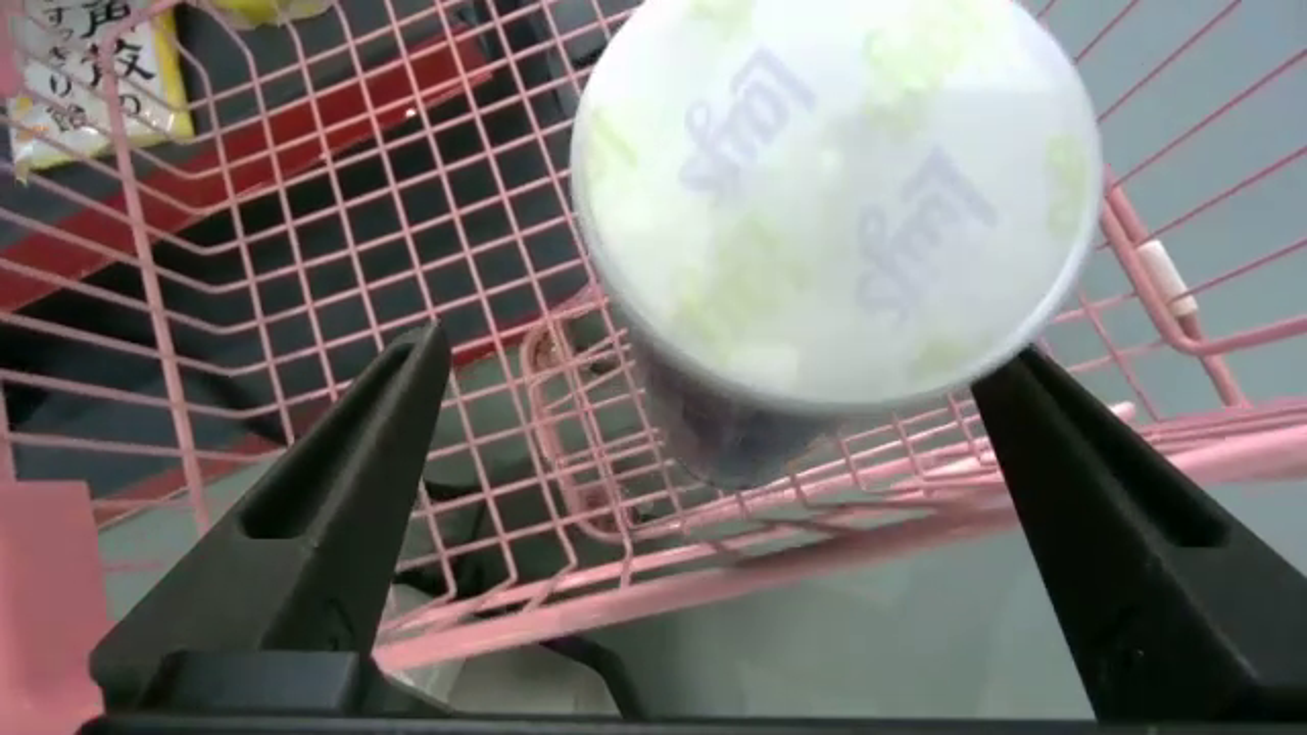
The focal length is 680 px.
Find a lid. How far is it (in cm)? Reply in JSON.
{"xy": [838, 170], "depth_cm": 8.6}
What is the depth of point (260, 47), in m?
0.463
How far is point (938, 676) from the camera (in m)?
0.793
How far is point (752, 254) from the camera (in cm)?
8.5
